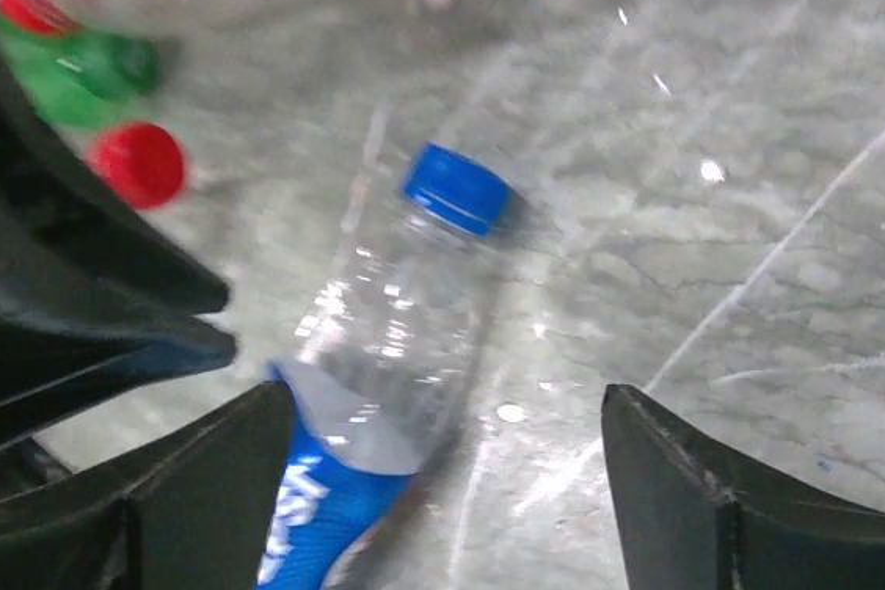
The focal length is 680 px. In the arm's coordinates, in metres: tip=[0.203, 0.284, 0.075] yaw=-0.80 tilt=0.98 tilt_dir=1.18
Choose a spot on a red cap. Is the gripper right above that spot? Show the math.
Red cap: pixel (135, 157)
Spot straight below the gripper: (572, 371)
Offset right in the picture ≈ -0.155 m
Offset up in the picture ≈ 0.075 m
Picture right, in the arm's axes = (cos(yaw), sin(yaw)) = (cos(-0.80), sin(-0.80)) = (0.697, -0.717)
Picture up, in the arm's axes = (-sin(yaw), cos(yaw)) = (0.717, 0.697)
Move = offset right × picture right + offset up × picture up = -0.155 × (0.697, -0.717) + 0.075 × (0.717, 0.697) = (-0.054, 0.163) m
Target = tip + move = (0.203, 0.284) + (-0.054, 0.163) = (0.149, 0.447) m
Distance to move = √((-0.054)² + 0.163²) = 0.172 m
Lined up (within 0.02 m)? 0.172 ≥ 0.02, so no
